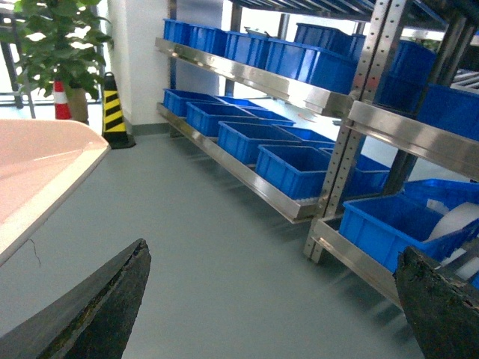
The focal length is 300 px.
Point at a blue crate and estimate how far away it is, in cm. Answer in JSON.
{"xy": [383, 224], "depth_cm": 116.8}
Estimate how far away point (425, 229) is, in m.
1.49
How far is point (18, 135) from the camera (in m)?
0.29
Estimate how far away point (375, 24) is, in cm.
113.0
